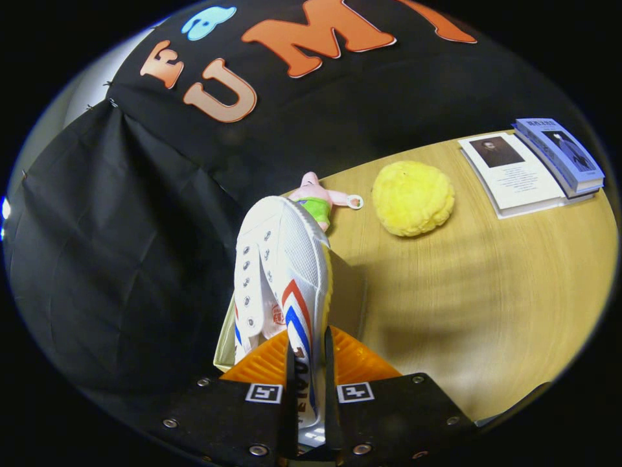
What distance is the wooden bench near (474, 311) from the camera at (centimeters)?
approx. 23.8 centimeters
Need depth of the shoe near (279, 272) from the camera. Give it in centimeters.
approx. 13.2 centimeters
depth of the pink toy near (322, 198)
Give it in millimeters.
approx. 550 millimeters
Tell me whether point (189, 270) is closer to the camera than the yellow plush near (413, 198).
no
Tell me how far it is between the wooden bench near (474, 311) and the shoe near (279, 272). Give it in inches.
approx. 12.4 inches
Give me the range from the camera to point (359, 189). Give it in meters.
approx. 0.596 meters
